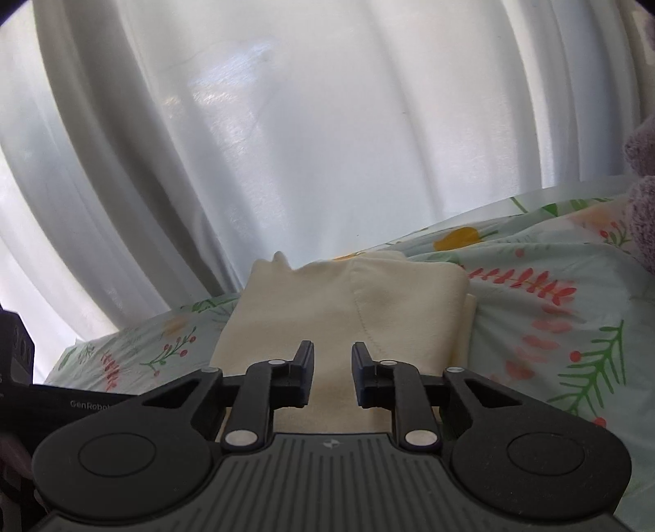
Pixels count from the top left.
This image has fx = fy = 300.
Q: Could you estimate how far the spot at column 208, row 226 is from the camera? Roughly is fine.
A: Close to 43 centimetres.
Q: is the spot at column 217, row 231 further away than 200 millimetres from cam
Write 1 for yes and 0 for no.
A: 1
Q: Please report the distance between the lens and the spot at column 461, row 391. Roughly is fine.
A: About 7 centimetres from the camera.
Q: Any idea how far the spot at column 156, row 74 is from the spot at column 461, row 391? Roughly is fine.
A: 46 centimetres
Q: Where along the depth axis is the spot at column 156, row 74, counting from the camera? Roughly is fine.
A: It's 29 centimetres away.
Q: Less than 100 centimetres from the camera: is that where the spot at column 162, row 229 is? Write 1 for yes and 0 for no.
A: 1
